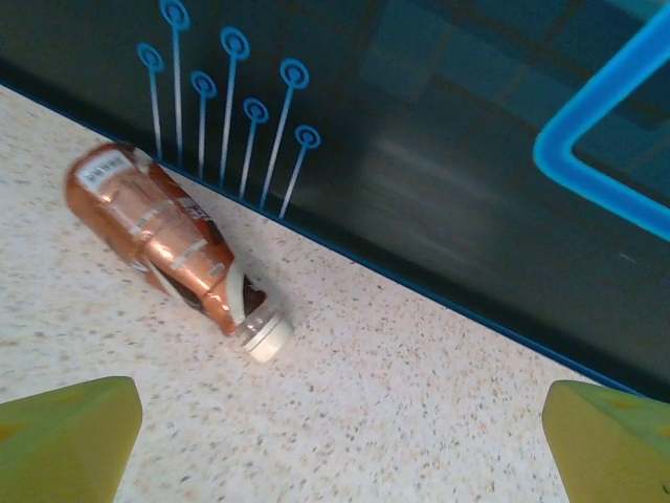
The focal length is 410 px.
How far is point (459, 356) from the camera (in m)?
0.32
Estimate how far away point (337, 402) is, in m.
0.28
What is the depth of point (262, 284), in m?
0.30
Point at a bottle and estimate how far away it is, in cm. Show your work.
Position in the image: (119, 193)
Edge pixels: (82, 157), (281, 346)
Apparent size = √((281 − 82)² + (346 − 157)²) = 274 px
Real size ≈ 16.2 cm
Distance = focal length × real size ÷ apparent size = 410 × 16.2 ÷ 274 = 24.2 cm
